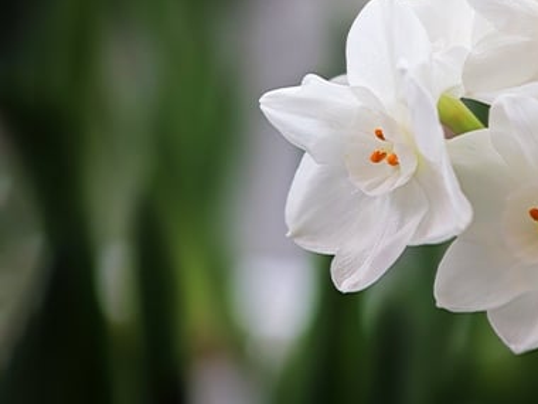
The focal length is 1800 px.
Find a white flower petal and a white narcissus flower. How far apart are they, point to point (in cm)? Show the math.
White flower petal: pixel (435, 173), depth ≈ 21.2 cm
White narcissus flower: pixel (371, 150), depth ≈ 22.1 cm
Offset in the image plane ≈ 0.8 cm
Depth offset = 22.1 - 21.2 = 0.9 cm
Distance = √(offset in the image plane² + depth offset²) = √(0.8² + 0.9²) = 1.2 cm
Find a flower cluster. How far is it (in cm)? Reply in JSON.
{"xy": [533, 81], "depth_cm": 21.2}
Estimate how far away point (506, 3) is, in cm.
21.5
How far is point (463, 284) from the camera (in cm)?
21.2
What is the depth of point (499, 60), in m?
0.213
